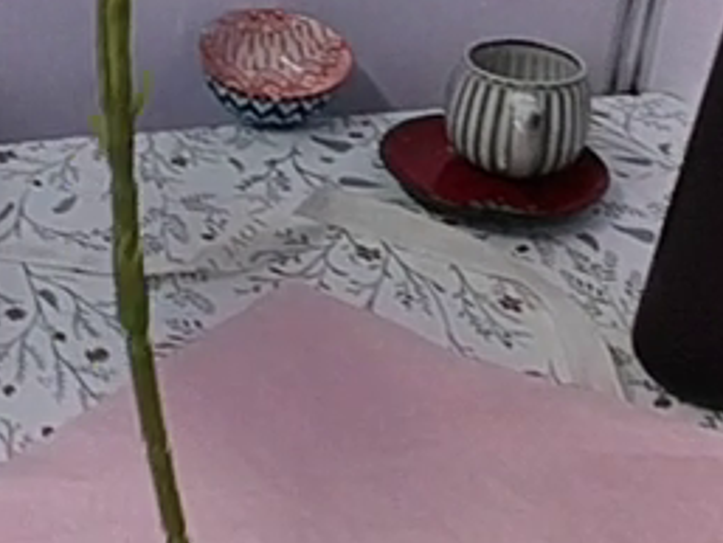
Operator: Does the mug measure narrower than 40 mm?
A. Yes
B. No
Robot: B. No
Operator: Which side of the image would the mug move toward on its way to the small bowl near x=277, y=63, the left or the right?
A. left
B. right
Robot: A. left
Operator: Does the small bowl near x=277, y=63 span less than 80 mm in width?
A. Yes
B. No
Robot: B. No
